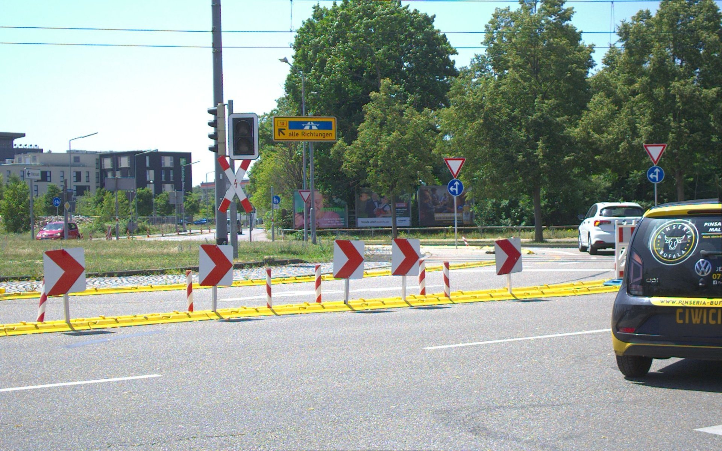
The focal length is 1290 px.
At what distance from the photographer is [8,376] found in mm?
11008

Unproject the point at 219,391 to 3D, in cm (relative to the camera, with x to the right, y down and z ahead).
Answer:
(-110, 134, 1018)

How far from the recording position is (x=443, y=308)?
18.2 m

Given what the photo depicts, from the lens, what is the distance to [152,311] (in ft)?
55.9

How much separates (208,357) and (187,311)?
4.86m

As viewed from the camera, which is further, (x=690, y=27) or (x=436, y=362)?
(x=690, y=27)

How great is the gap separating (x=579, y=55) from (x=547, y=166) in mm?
6297

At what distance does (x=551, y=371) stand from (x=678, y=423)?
2476mm

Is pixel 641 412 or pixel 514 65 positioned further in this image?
pixel 514 65

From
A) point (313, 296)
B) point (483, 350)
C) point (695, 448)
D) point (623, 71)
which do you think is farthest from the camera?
point (623, 71)

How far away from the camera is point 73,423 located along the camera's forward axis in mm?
8805

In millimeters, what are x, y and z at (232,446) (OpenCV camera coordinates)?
(-781, 1390, 7983)

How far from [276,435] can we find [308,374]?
2.75 meters

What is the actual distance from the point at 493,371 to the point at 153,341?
4.08 metres

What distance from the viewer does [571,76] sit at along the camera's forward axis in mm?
64183

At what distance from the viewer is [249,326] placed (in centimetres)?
1507

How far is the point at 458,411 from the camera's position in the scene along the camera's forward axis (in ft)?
30.5

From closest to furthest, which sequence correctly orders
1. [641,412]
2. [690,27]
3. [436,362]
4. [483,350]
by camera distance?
[641,412], [436,362], [483,350], [690,27]

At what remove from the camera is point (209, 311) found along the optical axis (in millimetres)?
15919

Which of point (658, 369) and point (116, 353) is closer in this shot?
point (658, 369)

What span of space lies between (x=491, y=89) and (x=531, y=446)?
5483 centimetres

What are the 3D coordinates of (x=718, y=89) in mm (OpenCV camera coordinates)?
(15227, -5548, 54602)

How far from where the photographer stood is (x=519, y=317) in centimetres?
1623
